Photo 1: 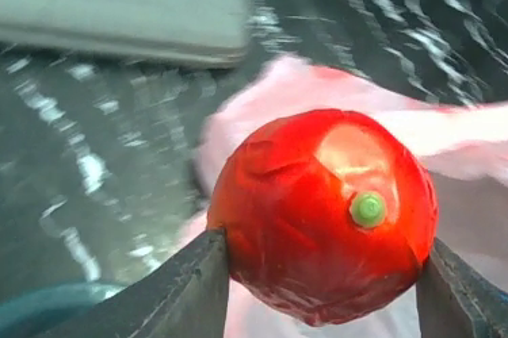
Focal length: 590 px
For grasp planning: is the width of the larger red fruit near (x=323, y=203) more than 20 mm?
Yes

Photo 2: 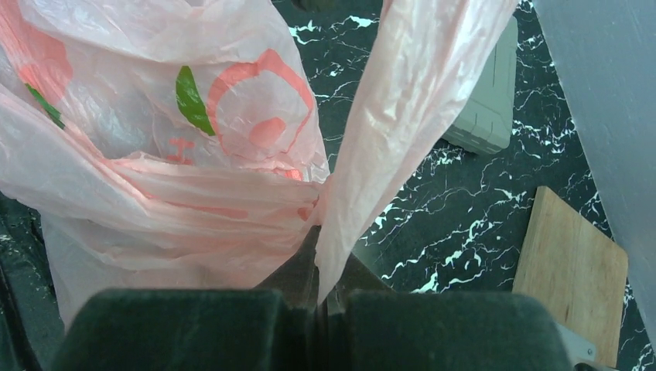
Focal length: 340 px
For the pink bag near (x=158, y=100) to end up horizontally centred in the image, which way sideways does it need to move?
right

